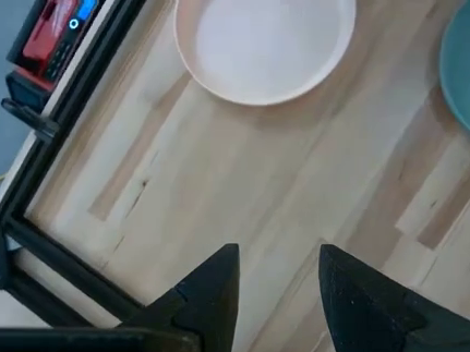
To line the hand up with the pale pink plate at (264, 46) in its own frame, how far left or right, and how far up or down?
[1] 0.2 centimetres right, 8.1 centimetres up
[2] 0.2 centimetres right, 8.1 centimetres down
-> 1
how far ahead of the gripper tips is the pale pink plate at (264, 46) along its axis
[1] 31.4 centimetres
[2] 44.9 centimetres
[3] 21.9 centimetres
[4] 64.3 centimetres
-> 1
